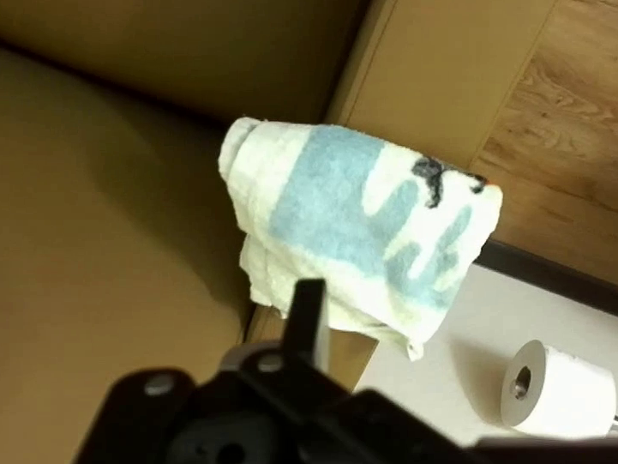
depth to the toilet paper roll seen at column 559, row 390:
77cm
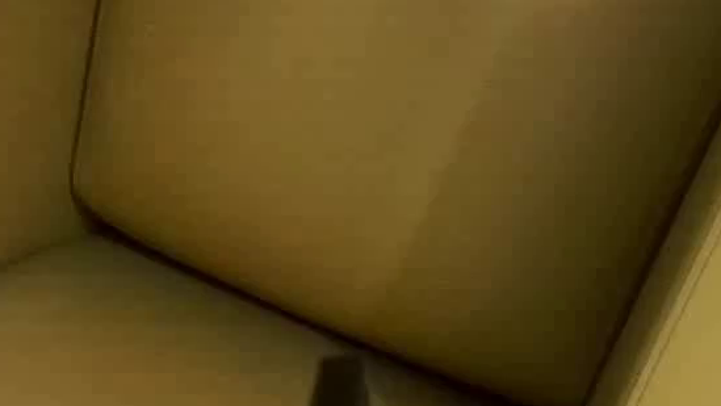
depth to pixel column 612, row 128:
76cm
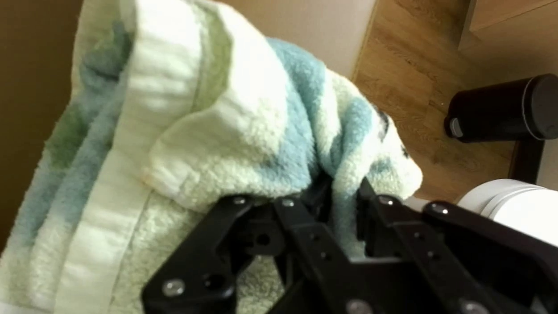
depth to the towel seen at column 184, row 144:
13cm
